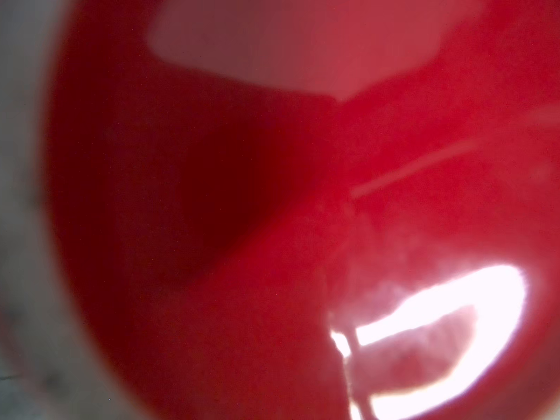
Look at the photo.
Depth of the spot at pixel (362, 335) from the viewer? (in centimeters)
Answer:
10.6
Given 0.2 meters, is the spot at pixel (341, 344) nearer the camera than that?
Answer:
Yes.
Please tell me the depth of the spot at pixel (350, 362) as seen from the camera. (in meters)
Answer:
0.075
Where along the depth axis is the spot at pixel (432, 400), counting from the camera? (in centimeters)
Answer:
11.1
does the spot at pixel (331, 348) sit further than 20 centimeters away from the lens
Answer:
No.
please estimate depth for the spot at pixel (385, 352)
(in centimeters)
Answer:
10.7
